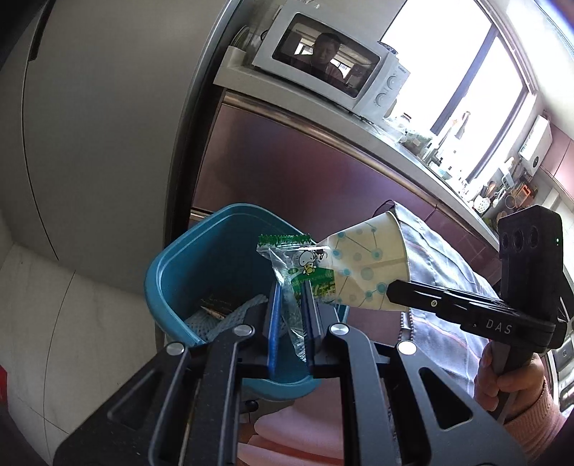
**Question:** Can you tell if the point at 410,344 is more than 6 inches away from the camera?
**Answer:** No

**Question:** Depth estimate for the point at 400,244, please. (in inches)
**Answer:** 6.6 inches

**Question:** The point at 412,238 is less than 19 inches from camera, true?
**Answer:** Yes

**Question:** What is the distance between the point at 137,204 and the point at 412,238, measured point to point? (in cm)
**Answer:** 55.9 centimeters

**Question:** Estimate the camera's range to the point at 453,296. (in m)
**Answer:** 0.125 meters

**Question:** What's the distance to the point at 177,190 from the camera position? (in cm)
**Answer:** 50.5 centimeters

